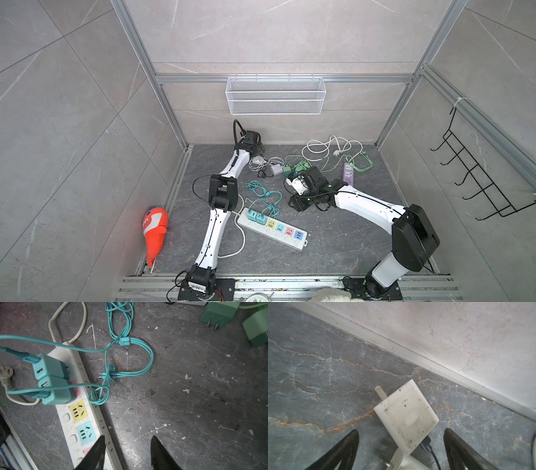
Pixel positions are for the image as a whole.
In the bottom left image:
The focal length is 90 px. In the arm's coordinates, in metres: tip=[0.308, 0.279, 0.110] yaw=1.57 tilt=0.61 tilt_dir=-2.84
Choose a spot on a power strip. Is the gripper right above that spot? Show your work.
Power strip: pixel (95, 414)
Where the gripper would land: (137, 418)
Offset right in the picture ≈ -0.079 m
Offset up in the picture ≈ 0.009 m
Picture right, in the arm's axes = (cos(yaw), sin(yaw)) = (cos(1.57), sin(1.57)) = (0.001, 1.000)
Picture up, in the arm's axes = (-sin(yaw), cos(yaw)) = (-1.000, 0.001)
Move = offset right × picture right + offset up × picture up = -0.079 × (0.001, 1.000) + 0.009 × (-1.000, 0.001) = (-0.009, -0.079) m
Goal = tip + move = (0.308, 0.279) + (-0.009, -0.079) = (0.299, 0.200) m
Length of the move = √((-0.009)² + (-0.079)²) = 0.080 m
Lined up (within 0.02 m)? 0.080 ≥ 0.02, so no
